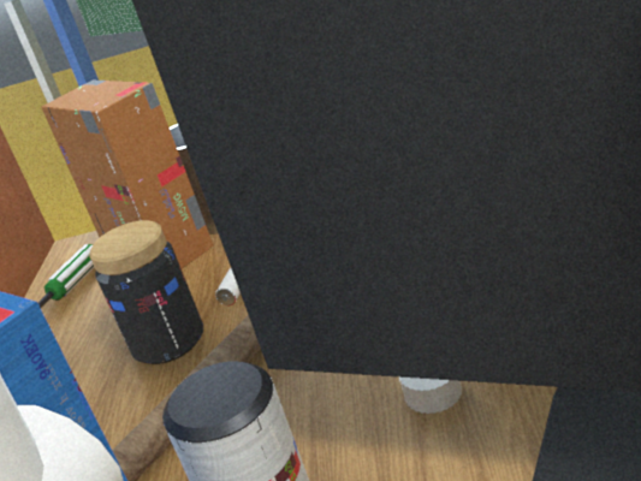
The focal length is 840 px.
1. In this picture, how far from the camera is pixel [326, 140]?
39.2 centimetres
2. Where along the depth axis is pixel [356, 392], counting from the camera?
56.9 centimetres
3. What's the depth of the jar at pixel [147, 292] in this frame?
62.3 centimetres
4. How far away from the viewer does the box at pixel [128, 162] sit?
72.7 centimetres
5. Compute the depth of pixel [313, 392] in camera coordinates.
58.1 centimetres
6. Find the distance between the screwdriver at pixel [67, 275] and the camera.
80.2 centimetres
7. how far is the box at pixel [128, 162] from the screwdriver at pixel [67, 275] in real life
14.7 centimetres
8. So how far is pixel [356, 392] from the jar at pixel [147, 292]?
17.4 centimetres
